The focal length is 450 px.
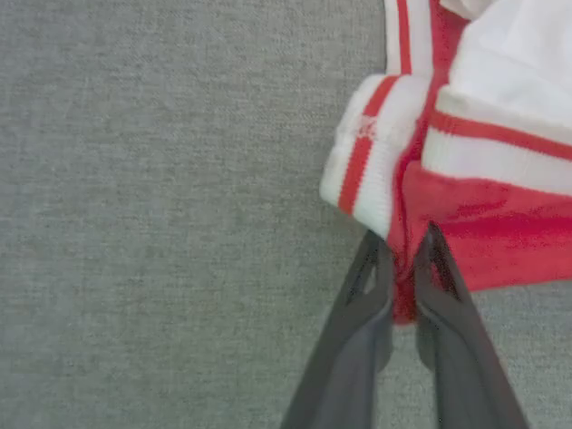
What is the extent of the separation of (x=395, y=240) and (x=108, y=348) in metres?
0.088

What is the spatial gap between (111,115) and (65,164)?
1.9cm

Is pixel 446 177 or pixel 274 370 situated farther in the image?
pixel 274 370

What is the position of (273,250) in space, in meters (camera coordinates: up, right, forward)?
(-0.011, -0.003, 0.134)

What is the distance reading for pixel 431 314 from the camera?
0.246ft

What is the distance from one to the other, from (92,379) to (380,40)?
5.18 inches

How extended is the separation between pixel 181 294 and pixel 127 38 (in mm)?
80

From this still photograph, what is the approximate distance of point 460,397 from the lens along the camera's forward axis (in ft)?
0.198

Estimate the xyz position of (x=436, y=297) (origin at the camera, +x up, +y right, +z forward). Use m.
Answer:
(-0.015, 0.027, 0.077)

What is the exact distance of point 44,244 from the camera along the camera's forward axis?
0.459 ft

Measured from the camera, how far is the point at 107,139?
14.3cm

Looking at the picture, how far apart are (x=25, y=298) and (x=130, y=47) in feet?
0.258

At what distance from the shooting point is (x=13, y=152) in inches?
5.69

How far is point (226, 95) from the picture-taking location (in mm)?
142

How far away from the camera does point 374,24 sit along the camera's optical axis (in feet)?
0.466

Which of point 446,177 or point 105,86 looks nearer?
point 446,177

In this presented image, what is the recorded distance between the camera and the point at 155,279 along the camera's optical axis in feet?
0.446

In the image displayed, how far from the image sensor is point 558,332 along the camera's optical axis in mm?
124

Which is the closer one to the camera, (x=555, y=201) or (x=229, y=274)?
(x=555, y=201)

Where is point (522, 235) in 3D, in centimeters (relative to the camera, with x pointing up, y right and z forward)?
(-0.6, 6.9, 11.9)

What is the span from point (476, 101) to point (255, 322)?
0.281 ft
